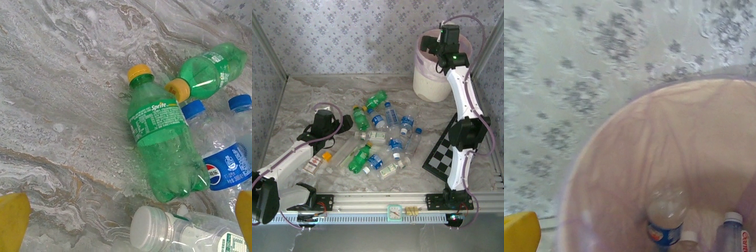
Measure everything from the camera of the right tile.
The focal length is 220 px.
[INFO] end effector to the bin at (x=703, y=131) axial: 204 mm.
